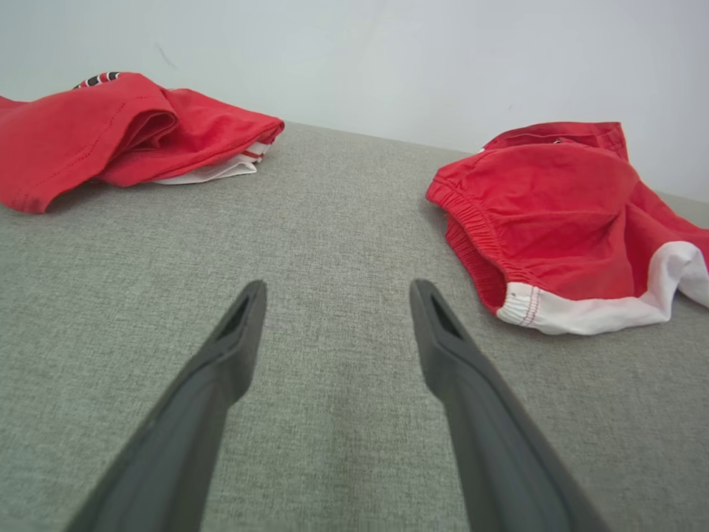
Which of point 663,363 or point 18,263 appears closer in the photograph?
point 18,263

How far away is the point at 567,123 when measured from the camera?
303 millimetres

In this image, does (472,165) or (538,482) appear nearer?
(538,482)

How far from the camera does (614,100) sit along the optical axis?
55.2 cm

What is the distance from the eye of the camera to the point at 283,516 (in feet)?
0.419

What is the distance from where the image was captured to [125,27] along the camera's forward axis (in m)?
0.479

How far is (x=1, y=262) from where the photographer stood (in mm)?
170

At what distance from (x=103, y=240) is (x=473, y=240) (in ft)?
0.700

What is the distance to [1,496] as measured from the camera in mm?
112

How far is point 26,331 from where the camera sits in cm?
14.9

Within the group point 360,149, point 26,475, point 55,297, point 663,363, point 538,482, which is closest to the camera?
point 538,482

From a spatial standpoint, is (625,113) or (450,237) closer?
(450,237)

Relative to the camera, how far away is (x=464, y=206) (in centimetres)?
23.2

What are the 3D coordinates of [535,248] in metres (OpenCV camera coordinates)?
(0.107, -0.010, 0.220)

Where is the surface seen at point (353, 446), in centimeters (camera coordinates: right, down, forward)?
(-0.1, 7.3, 14.7)

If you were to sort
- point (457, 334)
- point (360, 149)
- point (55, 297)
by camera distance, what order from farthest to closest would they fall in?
point (360, 149)
point (55, 297)
point (457, 334)

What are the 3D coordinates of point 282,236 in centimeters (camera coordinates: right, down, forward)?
(-4.5, -1.8, 22.1)

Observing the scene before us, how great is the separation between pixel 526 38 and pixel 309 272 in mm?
516

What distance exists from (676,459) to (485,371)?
170mm

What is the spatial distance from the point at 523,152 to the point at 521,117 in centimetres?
39.6

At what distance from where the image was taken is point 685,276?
0.234 meters

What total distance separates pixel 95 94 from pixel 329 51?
388mm
